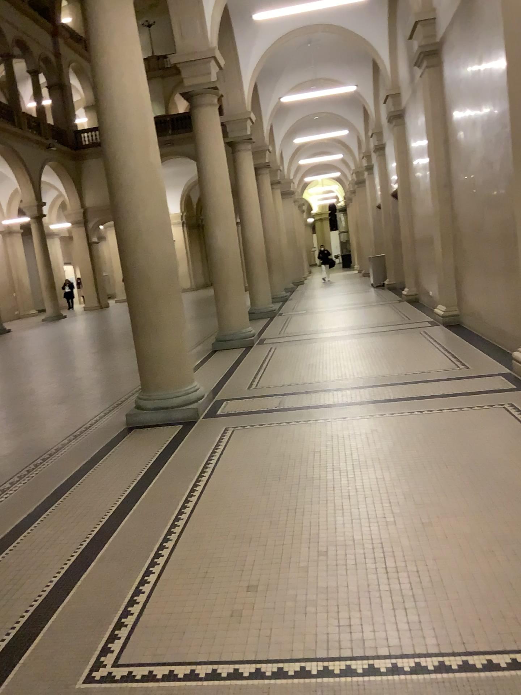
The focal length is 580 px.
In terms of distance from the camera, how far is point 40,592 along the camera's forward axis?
8.93 feet

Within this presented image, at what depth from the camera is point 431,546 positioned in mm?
2709

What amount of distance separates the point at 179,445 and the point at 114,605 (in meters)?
2.11

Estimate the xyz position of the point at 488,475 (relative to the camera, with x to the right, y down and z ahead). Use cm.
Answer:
(135, 80, 341)

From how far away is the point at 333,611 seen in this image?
7.60 feet

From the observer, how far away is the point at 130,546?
307cm

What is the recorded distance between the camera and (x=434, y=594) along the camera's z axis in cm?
234

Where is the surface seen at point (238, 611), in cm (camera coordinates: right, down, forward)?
(-8, 112, 239)

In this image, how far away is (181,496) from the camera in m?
3.63

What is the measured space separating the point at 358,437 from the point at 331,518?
1304mm

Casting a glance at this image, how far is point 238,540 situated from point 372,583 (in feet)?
2.58

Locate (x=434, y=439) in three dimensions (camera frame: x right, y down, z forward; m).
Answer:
(1.24, 0.71, 4.10)

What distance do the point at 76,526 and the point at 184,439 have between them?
146cm

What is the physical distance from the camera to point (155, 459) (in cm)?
438

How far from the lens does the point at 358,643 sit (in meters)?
2.12

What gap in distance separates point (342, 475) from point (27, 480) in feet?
7.65

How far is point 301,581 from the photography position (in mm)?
2557
